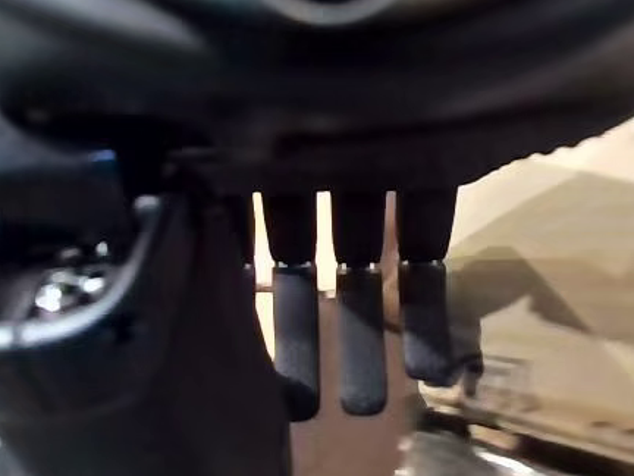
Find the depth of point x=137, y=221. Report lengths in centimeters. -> 5 cm.
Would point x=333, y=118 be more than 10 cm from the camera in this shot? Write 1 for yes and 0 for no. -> 0
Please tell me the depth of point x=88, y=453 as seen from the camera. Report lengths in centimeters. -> 5 cm.
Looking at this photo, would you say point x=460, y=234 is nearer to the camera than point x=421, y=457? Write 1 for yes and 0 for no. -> 0
